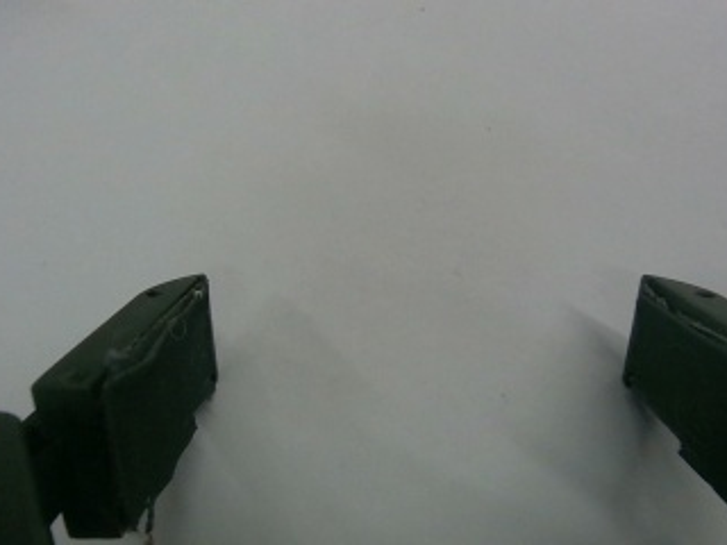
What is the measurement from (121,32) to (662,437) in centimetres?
18.8

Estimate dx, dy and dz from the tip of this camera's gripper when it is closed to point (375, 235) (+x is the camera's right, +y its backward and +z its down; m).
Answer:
(-0.009, -0.010, -0.016)

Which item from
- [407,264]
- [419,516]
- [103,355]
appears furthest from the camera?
[407,264]

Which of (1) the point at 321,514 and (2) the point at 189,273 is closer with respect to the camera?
(1) the point at 321,514

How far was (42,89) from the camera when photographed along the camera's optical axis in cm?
14.9

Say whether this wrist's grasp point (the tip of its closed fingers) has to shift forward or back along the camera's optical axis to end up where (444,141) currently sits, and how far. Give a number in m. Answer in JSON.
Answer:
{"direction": "forward", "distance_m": 0.023}

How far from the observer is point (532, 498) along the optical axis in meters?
0.095

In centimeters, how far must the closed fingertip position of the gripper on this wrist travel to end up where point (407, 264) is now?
1.1

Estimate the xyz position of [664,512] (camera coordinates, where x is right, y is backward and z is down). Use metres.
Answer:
(0.058, -0.093, 0.046)

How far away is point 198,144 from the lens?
138 mm

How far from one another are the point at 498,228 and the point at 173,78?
0.106m

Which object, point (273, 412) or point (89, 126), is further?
point (89, 126)

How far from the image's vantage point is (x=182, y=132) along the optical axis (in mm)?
140

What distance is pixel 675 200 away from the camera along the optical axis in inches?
4.87

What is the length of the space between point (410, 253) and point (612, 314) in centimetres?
4.9

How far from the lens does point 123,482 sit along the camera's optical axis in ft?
0.198

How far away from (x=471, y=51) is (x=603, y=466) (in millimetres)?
121

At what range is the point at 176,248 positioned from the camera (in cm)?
12.3

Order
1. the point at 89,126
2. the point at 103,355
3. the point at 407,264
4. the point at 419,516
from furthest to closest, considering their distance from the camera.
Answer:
the point at 89,126
the point at 407,264
the point at 419,516
the point at 103,355

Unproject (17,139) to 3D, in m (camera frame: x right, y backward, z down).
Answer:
(-0.097, -0.141, -0.037)

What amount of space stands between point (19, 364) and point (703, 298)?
13.6 cm

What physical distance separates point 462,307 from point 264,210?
0.182 ft

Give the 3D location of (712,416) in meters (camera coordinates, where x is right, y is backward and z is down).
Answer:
(0.050, -0.068, 0.021)

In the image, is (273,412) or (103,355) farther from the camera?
(273,412)

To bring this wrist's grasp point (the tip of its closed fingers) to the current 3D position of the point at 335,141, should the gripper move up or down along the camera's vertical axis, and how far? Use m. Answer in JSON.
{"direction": "up", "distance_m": 0.042}

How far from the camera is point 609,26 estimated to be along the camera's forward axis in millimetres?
154

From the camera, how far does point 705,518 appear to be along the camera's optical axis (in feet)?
0.302
